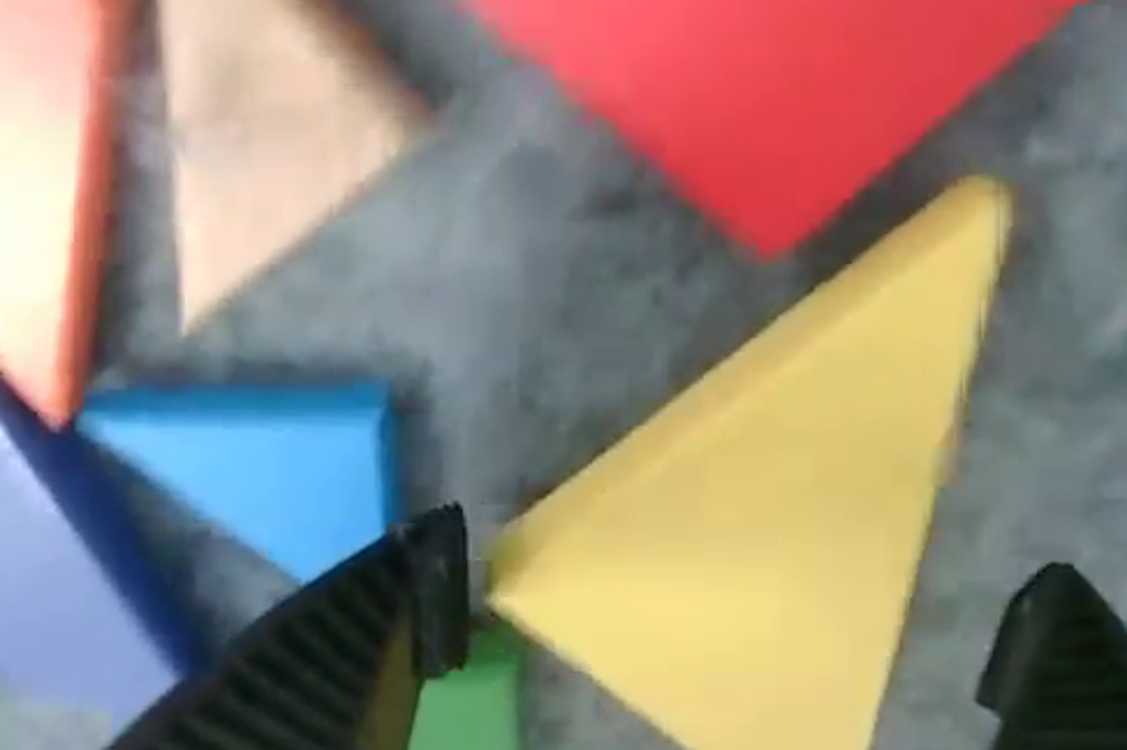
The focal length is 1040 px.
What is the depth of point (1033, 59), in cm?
10.0
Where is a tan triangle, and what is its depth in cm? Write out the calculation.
Pixel: (290, 114)
Endpoints: (168, 81), (383, 64)
Size in the image = sqrt((383 - 168)**2 + (81 - 64)**2) = 216 px
True size ~ 2.0 cm
Distance = focal length * true size / size in the image = 1040 * 2.0 / 216 = 9.6 cm
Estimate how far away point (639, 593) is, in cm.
11.2
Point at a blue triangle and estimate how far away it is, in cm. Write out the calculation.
Pixel: (290, 468)
Endpoints: (237, 387), (239, 539)
Size in the image = sqrt((239 - 237)**2 + (539 - 387)**2) = 152 px
True size ~ 1.8 cm
Distance = focal length * true size / size in the image = 1040 * 1.8 / 152 = 12.3 cm
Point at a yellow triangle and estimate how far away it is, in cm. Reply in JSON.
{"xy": [720, 570], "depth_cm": 11.0}
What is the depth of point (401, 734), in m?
0.109
